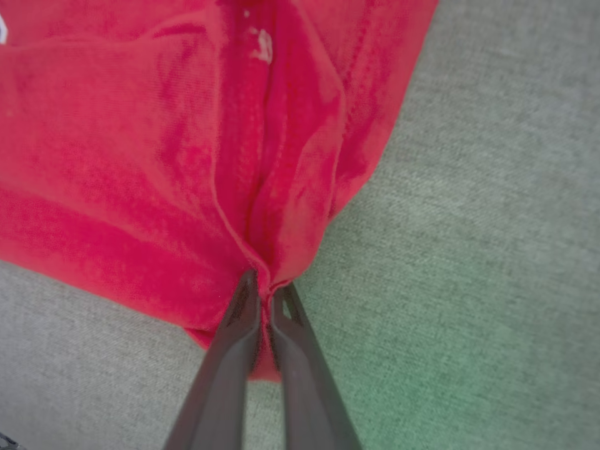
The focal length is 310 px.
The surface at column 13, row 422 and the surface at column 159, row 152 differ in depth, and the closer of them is the surface at column 159, row 152.
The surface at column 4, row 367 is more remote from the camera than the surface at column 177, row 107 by 20 mm.
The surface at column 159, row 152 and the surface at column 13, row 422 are 142 mm apart.
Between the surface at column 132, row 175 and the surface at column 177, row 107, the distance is 27 mm.
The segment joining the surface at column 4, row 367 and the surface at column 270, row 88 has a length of 159 mm.
